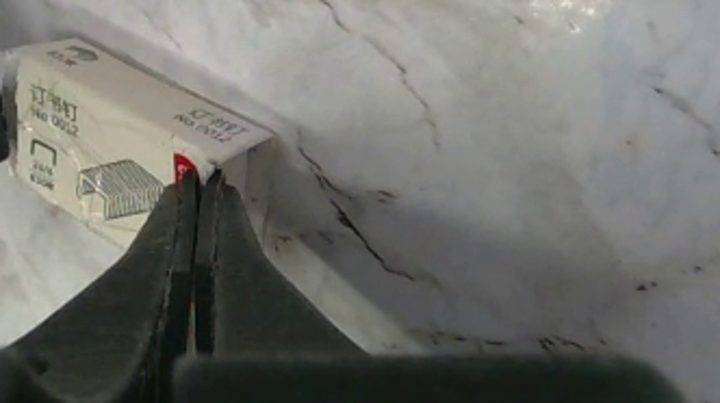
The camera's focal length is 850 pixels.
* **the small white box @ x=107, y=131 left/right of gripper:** left
